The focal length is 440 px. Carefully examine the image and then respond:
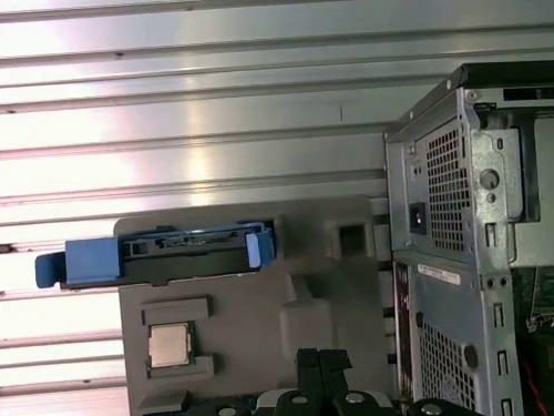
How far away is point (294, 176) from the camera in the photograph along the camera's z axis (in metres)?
0.380

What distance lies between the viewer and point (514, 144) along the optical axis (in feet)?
0.680

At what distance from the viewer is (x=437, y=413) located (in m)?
0.108

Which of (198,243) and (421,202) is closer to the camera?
(198,243)

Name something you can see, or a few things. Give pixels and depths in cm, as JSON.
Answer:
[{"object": "disk", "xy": [177, 252], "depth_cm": 22.4}]

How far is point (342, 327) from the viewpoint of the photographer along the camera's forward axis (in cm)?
37.0

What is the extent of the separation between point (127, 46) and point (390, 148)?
0.245 metres

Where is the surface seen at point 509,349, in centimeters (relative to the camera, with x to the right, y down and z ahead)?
(10.9, 6.7, 20.3)

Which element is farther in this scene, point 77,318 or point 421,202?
point 77,318

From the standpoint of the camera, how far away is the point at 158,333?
36.3 centimetres

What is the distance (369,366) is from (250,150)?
0.209 m

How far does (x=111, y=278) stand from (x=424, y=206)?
0.720 feet

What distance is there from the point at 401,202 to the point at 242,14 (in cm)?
21.5

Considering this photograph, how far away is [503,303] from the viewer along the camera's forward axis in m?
0.204

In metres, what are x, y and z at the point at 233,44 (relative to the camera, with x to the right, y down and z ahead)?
(-0.038, -0.143, 0.384)

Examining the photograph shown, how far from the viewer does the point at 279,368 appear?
36.7 centimetres

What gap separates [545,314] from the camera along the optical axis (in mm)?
352

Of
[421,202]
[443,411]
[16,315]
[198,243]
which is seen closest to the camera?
[443,411]
